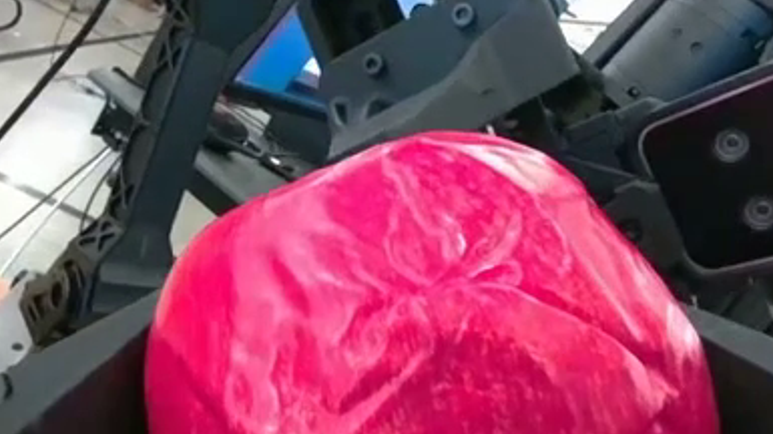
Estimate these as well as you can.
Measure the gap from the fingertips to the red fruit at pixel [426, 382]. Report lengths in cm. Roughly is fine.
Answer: 4 centimeters.
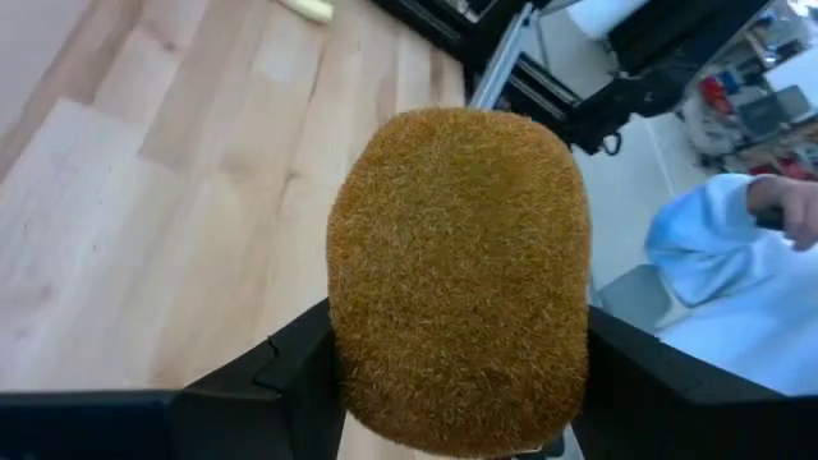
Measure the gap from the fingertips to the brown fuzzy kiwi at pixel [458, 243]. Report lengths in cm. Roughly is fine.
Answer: 4 centimeters.
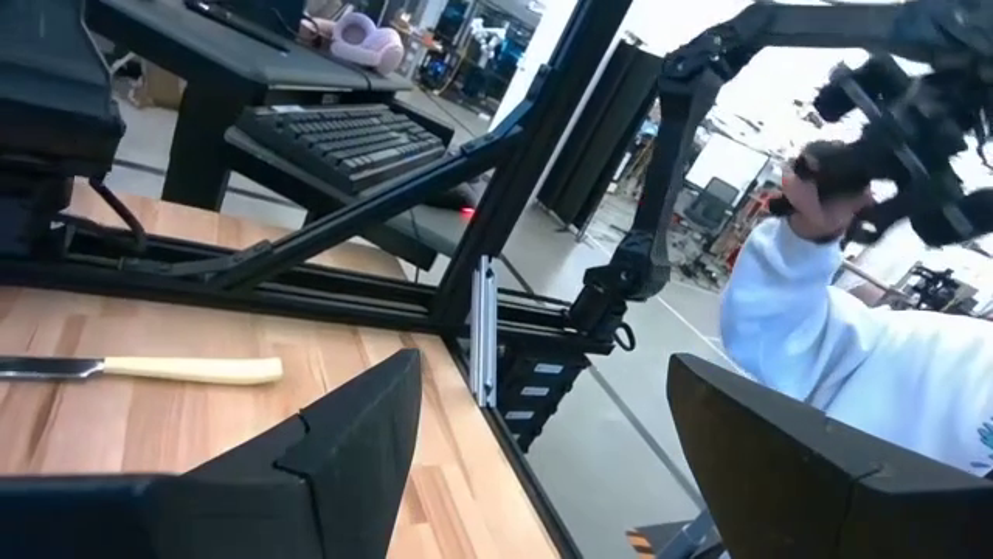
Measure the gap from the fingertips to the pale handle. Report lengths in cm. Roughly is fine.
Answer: 33 centimeters.
